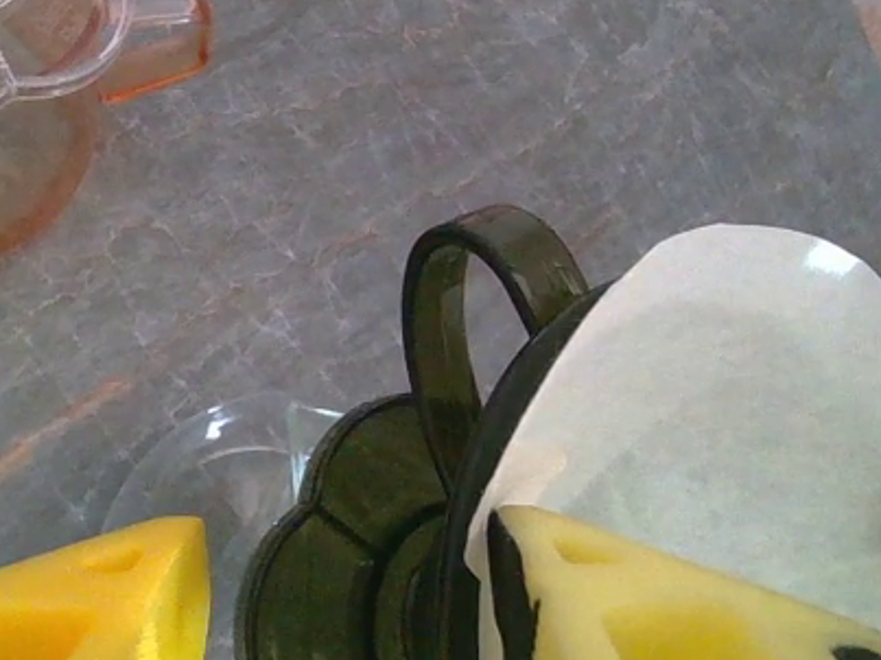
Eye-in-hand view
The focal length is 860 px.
1. To narrow the gripper's gap from the filter at (761, 409), is a move to the left or to the right needed?
right
2. With respect to the filter at (761, 409), is the dripper at (379, 584) on the right or the left as seen in the photo?
left
3. Would moving the gripper ahead by 0.021 metres carry its fingertips past the filter at (761, 409)?
no
4. Where is the filter at (761, 409) vertically in the frame compared to the dripper at (379, 584), up or down?
up
